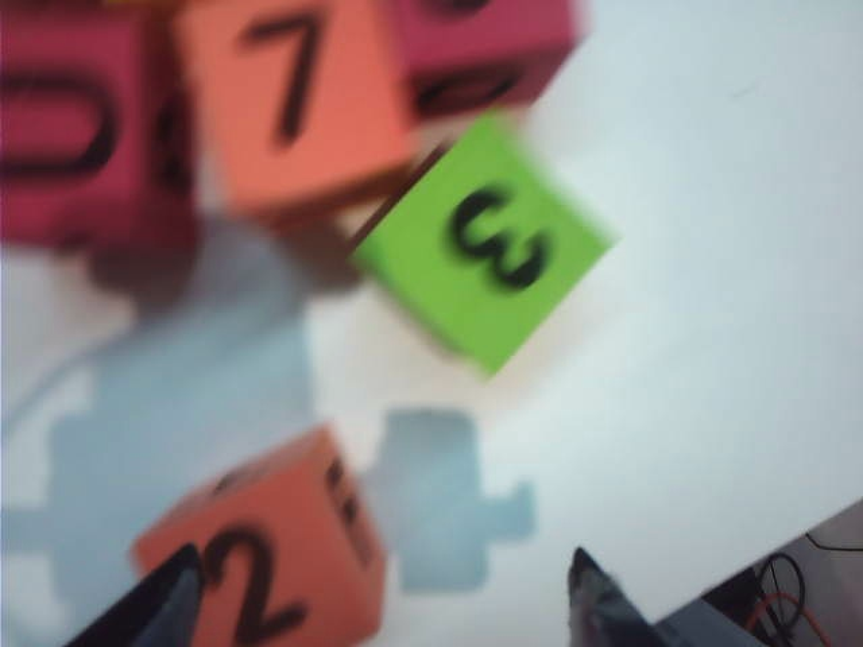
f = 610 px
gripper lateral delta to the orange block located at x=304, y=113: Left: 2.7 centimeters.
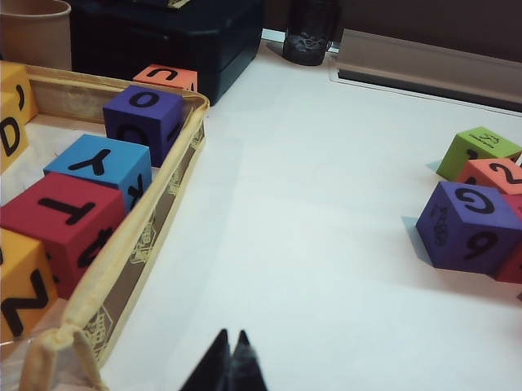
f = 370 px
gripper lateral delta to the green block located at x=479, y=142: Right: 21.9 centimeters.
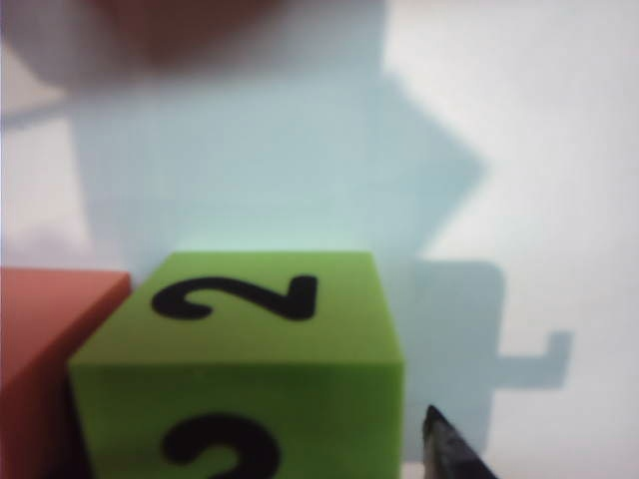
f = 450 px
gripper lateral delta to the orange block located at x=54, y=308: Left: 4.5 centimeters.
